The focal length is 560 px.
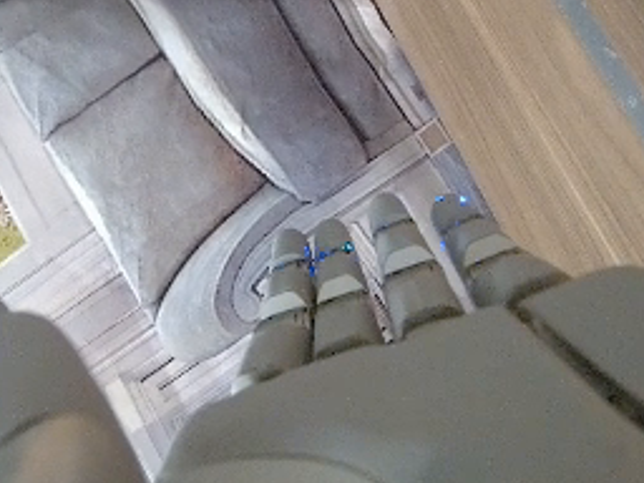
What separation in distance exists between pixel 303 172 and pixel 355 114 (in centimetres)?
7.8

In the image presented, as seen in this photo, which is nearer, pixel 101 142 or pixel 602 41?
pixel 602 41

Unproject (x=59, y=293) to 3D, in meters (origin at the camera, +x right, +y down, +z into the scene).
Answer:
(-0.279, 0.050, 0.564)

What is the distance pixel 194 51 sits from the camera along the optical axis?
56.7 cm

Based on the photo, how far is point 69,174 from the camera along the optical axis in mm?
559

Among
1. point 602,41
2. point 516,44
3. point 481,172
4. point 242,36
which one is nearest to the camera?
point 602,41

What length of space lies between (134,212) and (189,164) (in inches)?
2.92

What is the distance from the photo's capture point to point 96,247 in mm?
565

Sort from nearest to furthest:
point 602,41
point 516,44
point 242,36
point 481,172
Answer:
point 602,41 → point 516,44 → point 481,172 → point 242,36

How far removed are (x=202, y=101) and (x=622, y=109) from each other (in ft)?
1.276

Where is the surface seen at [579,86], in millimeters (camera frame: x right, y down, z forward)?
(138, -79, 321)

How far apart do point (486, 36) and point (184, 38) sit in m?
0.319

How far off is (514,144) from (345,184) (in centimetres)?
18.0

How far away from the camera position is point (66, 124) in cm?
55.9

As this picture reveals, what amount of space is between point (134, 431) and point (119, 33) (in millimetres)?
383

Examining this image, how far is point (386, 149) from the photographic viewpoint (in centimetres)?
57.8

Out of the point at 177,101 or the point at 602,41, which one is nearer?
the point at 602,41

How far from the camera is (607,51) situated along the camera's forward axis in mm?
285

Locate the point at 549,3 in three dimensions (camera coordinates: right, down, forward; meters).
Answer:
(0.119, -0.117, 0.308)

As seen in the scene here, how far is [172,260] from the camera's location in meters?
0.566

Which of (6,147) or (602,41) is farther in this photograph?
(6,147)

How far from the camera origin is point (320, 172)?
0.570m

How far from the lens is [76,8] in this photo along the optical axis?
58.9 cm
